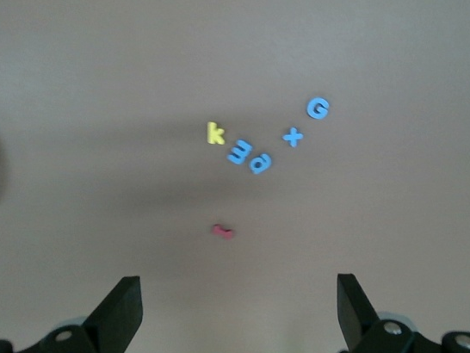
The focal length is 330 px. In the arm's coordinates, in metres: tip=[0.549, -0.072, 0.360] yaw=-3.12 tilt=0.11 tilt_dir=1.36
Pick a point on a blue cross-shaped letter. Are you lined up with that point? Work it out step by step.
Blue cross-shaped letter: at (292, 137)
Spot straight below the gripper: (257, 147)
Error right in the picture ≈ 0.053 m
Error up in the picture ≈ 0.016 m
Picture right, in the arm's axes = (cos(yaw), sin(yaw)) = (cos(-3.12), sin(-3.12)) = (-1.000, -0.022)
Picture up, in the arm's axes = (-sin(yaw), cos(yaw)) = (0.022, -1.000)
Move = error right * picture right + error up * picture up = 0.053 * (-1.000, -0.022) + 0.016 * (0.022, -1.000) = (-0.053, -0.017) m
New position = tip + move = (0.549, -0.072) + (-0.053, -0.017) = (0.496, -0.089) m
Distance to move = sqrt((-0.053)^2 + (-0.017)^2) = 0.056 m
Lined up (within 0.02 m)? 0.056 >= 0.02, so no
